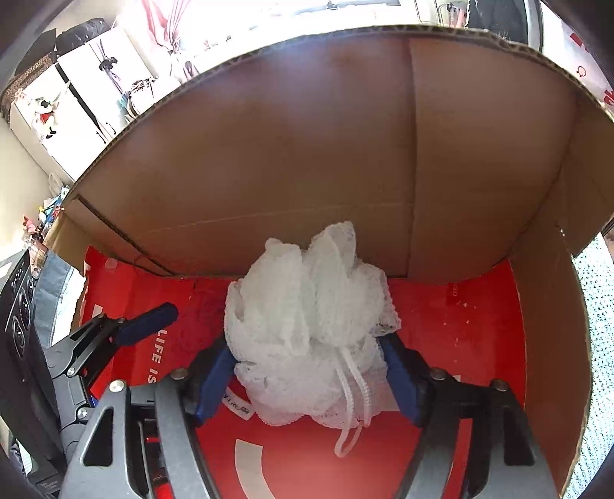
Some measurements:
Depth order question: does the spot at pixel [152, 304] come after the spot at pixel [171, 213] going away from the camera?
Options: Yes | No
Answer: Yes
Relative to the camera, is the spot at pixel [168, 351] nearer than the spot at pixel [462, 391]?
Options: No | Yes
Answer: No
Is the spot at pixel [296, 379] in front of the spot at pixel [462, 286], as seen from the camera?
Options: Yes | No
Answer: Yes
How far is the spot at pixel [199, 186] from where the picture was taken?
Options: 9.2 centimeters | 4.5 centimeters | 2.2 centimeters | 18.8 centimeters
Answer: 9.2 centimeters
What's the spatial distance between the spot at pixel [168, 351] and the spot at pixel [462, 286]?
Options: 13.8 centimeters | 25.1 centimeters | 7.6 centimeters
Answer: 25.1 centimeters
